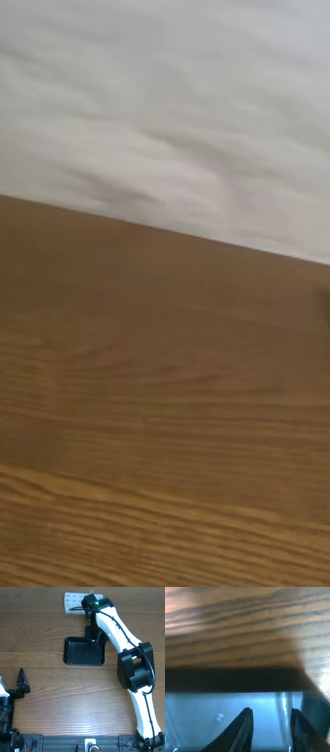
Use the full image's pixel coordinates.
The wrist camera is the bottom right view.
how much farther pixel [203, 717] is than pixel [220, 628] (inches): 1.8
pixel [175, 605] z-depth (inches): 4.3
sensor-to-pixel [228, 606] distance (inches): 4.1
relative depth pixel [268, 716] wrt pixel [166, 596] (inches): 1.5
camera-to-pixel [213, 710] distance (inches): 5.9
pixel [166, 596]–pixel [220, 628] distance (inches): 1.5
Distance (pixel [228, 606], pixel [213, 710]) (inches): 3.8
